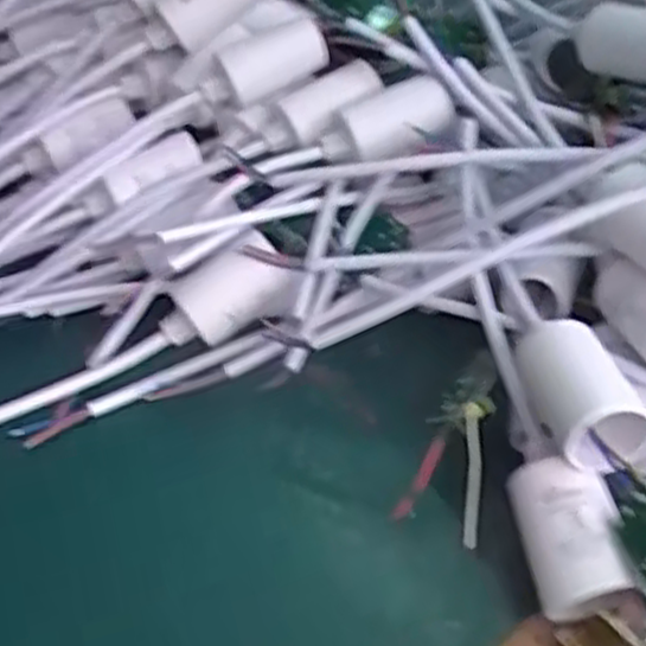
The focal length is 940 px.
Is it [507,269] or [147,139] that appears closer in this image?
[507,269]

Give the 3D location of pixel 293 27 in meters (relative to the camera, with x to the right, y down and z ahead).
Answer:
(-0.012, -0.123, 0.386)

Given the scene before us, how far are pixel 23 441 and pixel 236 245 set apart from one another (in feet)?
0.368

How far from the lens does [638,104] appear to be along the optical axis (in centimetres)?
35.1

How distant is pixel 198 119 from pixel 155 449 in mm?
147

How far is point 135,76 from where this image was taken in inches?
16.99

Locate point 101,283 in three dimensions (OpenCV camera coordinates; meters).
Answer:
(-0.098, -0.017, 0.414)

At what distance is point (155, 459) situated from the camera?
380mm

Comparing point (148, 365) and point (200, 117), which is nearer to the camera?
point (148, 365)

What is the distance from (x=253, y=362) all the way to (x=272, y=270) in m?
0.037

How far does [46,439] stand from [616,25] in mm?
269

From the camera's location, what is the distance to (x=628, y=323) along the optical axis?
306mm

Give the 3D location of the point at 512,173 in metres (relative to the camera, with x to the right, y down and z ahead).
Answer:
(0.070, -0.055, 0.343)

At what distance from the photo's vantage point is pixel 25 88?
0.476 metres

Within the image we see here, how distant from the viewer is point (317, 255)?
363 mm

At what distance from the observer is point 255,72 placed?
39.5 centimetres

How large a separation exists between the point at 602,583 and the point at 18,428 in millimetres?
222

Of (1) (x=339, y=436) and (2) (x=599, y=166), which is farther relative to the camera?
(1) (x=339, y=436)

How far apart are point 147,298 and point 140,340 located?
17mm

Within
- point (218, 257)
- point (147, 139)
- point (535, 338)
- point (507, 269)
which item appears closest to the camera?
point (535, 338)

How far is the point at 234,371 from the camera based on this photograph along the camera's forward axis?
0.375m

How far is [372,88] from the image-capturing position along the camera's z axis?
387 millimetres

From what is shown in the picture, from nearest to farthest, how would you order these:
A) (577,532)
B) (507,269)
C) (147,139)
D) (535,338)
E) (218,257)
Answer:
(577,532)
(535,338)
(507,269)
(218,257)
(147,139)
